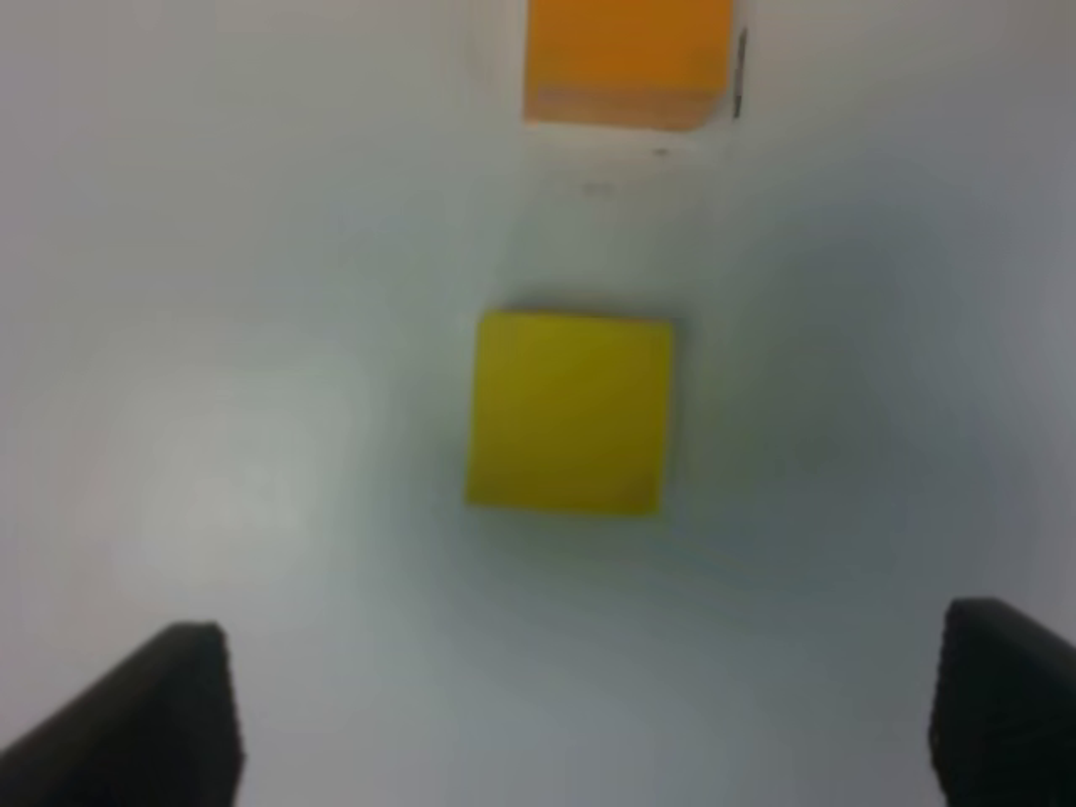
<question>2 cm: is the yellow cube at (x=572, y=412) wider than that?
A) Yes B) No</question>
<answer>A)</answer>
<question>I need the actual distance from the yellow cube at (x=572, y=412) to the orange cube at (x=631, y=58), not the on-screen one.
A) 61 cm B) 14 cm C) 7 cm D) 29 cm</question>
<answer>C)</answer>
